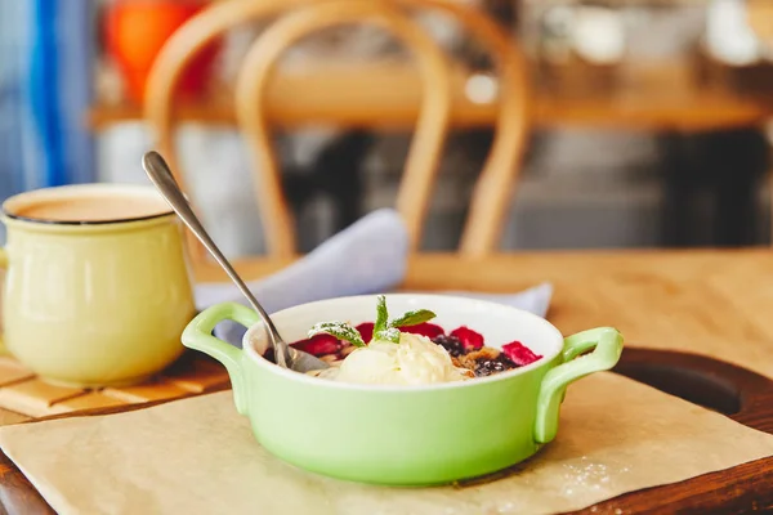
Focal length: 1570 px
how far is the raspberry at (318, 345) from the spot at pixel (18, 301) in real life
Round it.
6 inches
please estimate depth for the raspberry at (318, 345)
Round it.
29 inches
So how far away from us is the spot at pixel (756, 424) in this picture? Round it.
28 inches
